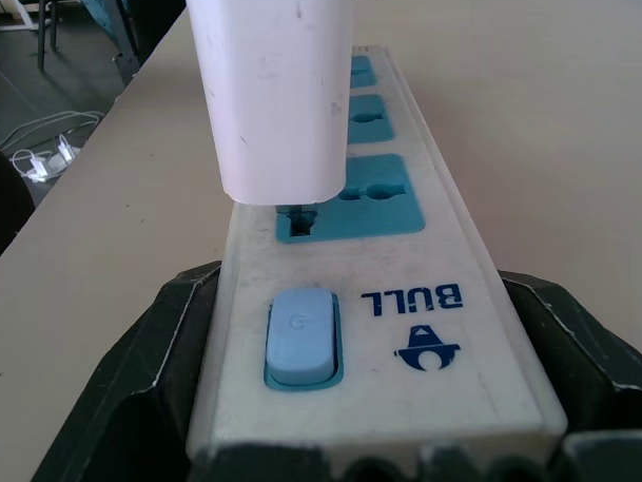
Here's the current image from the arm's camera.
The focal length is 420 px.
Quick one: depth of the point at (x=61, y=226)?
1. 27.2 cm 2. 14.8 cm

2

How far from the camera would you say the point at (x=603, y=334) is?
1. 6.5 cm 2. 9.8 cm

1

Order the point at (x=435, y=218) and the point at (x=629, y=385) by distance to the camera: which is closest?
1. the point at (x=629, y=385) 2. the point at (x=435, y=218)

1

